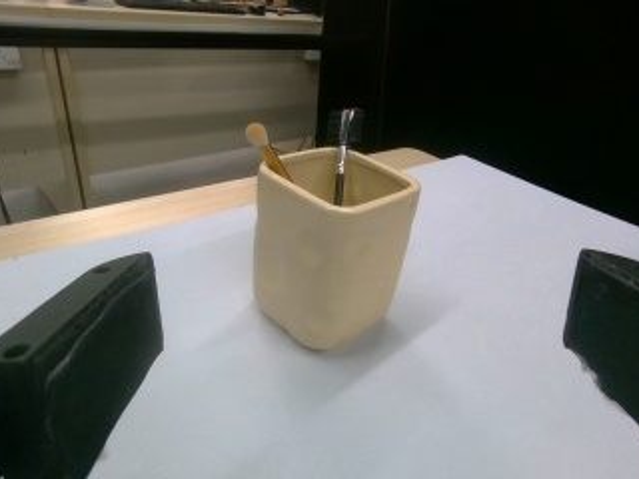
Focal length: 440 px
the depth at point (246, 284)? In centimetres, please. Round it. It's about 34 centimetres away.
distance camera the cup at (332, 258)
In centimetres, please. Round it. Around 24 centimetres.
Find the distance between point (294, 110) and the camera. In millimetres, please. Its depth is about 1878 millimetres.
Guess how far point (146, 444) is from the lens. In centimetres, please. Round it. Roughly 22 centimetres.
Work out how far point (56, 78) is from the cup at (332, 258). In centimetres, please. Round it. Just about 129 centimetres.
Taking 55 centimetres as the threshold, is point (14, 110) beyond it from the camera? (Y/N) Y
